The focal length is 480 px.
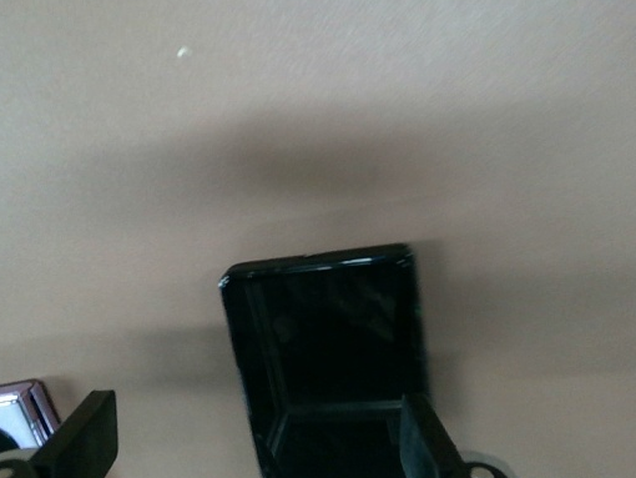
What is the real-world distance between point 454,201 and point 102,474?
0.14 metres

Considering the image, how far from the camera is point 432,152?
0.16 meters

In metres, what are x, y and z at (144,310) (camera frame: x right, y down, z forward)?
(-0.069, 0.028, 0.188)

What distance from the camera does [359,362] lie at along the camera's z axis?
0.589ft

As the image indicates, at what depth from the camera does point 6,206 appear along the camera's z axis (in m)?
0.18

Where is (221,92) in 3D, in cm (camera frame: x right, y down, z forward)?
(-3.3, -4.9, 16.0)

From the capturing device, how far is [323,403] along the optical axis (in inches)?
7.35

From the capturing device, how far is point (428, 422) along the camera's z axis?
13.2 centimetres

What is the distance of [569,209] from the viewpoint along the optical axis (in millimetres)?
164

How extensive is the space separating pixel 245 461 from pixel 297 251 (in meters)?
0.10

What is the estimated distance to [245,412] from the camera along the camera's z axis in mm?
199

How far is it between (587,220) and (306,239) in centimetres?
9.5

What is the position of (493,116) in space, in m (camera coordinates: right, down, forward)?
(0.056, -0.039, 0.157)

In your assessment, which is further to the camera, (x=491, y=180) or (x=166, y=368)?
(x=166, y=368)

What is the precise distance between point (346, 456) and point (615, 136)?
14.9 cm

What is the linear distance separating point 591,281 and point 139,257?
0.16 metres

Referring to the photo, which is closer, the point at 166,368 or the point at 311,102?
the point at 311,102

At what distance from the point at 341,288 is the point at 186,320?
64 mm

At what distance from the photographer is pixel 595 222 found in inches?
6.49

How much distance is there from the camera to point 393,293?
0.556ft

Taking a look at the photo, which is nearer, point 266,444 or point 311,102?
point 311,102
